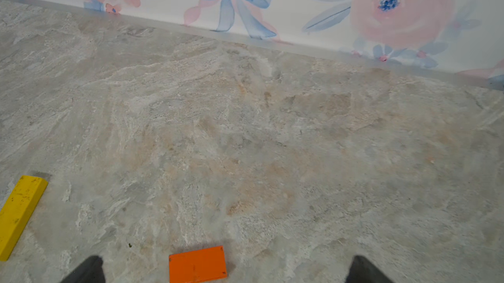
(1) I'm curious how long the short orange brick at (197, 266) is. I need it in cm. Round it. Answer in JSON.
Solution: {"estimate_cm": 6}
